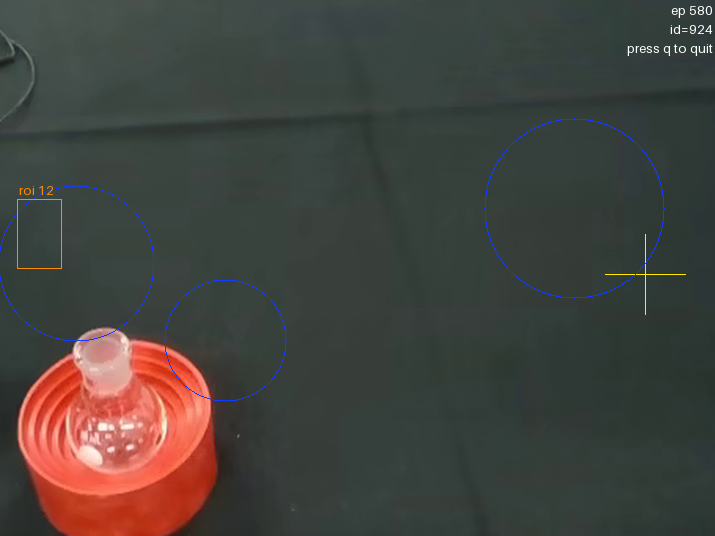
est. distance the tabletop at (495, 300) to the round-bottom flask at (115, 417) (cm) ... 25.6
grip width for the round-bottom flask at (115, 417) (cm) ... 4.1
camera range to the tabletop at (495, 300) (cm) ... 59.5
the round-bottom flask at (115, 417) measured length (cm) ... 6.9
